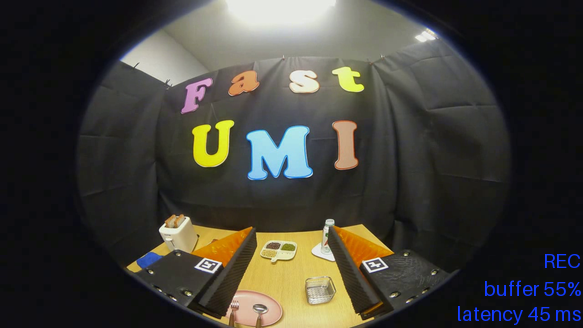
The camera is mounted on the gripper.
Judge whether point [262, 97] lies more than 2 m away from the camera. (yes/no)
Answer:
No
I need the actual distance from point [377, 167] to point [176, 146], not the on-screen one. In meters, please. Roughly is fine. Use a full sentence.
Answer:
The direct distance between point [377, 167] and point [176, 146] works out to 1.27 m.
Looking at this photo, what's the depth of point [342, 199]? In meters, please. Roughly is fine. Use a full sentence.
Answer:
From the viewpoint of this photo, point [342, 199] is 0.77 m away.
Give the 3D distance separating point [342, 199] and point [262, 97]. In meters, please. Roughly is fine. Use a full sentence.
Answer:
The distance from point [342, 199] to point [262, 97] is 0.81 m.
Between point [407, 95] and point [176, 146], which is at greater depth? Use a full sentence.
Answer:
As for point [407, 95] and point [176, 146], the farther away is point [176, 146].
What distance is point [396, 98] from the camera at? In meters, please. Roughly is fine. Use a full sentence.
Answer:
In camera coordinates, point [396, 98] has a depth of 0.67 m.
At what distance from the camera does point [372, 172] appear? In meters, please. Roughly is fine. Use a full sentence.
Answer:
Relative to the camera, point [372, 172] sits at a depth of 0.77 m.
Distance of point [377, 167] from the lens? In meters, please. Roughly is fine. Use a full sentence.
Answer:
The camera depth at point [377, 167] is 0.76 m.
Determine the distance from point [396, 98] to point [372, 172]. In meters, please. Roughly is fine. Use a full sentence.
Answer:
Point [396, 98] and point [372, 172] are 0.59 m apart.
